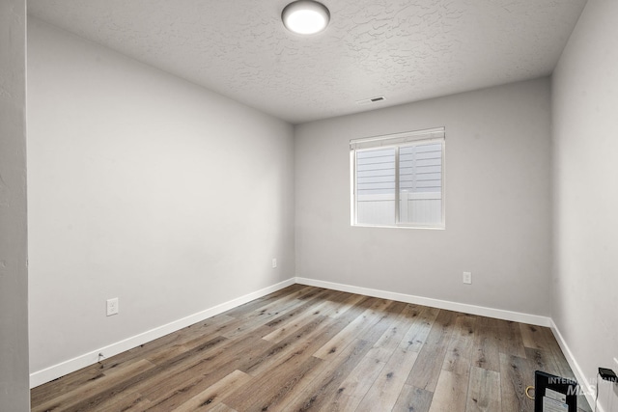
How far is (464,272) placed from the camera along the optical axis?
10.6ft

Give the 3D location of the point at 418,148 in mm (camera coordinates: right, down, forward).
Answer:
(1313, -694, 3582)

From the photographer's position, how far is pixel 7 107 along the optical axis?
2.95 feet

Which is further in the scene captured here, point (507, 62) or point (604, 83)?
point (507, 62)

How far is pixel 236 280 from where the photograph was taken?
347 centimetres

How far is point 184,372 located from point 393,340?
1689mm

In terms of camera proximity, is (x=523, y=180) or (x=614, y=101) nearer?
(x=614, y=101)

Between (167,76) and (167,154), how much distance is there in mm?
722

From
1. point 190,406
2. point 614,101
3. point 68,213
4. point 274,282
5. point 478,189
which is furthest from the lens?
point 274,282

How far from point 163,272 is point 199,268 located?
0.38m

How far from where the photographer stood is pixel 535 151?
2.88 metres

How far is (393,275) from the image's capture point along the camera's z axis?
12.1 ft

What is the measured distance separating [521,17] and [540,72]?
1.08m

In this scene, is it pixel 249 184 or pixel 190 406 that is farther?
pixel 249 184

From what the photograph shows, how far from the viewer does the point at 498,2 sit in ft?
5.96

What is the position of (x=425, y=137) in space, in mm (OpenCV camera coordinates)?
(1356, -799, 3484)

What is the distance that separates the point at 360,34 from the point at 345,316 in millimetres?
2606

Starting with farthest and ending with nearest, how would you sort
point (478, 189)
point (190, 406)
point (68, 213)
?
point (478, 189) → point (68, 213) → point (190, 406)

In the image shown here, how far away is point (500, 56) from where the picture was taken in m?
2.46

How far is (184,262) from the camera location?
2.90 meters

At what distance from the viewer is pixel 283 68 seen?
8.74 feet

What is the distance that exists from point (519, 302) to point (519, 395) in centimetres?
141

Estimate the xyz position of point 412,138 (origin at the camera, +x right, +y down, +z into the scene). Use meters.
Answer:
(1.24, -0.80, 3.56)
